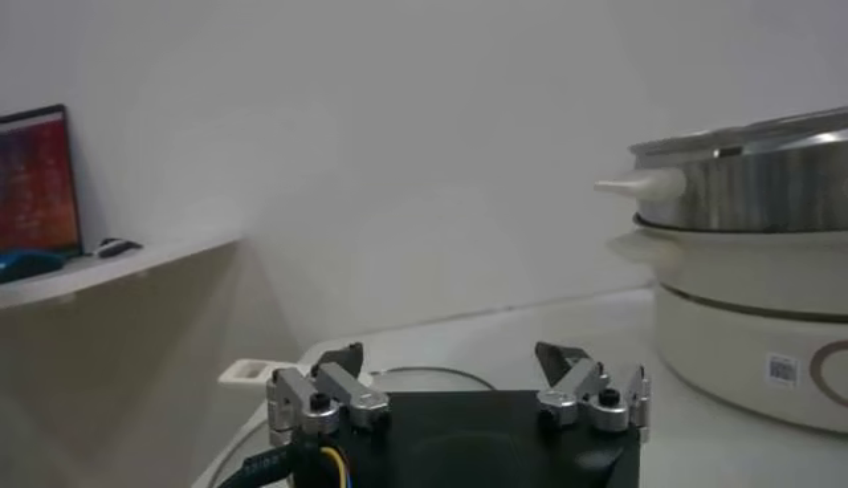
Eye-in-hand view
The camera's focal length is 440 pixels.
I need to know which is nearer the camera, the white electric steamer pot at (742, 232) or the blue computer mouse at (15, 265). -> white electric steamer pot
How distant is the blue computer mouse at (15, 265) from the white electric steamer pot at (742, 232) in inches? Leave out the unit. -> 26.5
